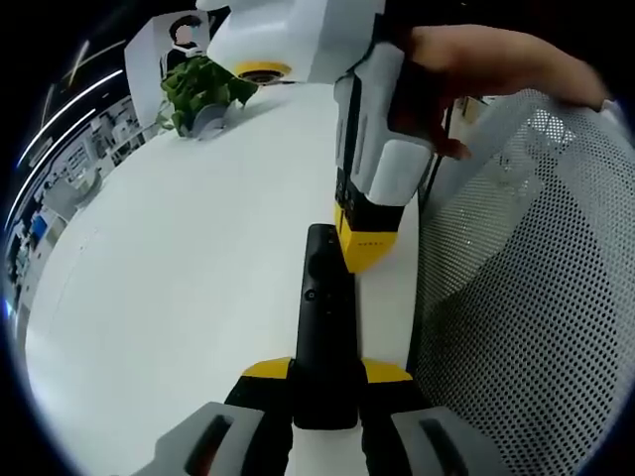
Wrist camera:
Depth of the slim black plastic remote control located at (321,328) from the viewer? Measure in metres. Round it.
0.12 metres
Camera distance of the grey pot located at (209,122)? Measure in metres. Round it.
0.38 metres
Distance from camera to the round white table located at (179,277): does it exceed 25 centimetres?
no
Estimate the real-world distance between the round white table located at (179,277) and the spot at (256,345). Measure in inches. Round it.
4 inches
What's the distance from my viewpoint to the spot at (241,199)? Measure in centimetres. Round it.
23 centimetres
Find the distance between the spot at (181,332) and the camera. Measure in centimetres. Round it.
13 centimetres
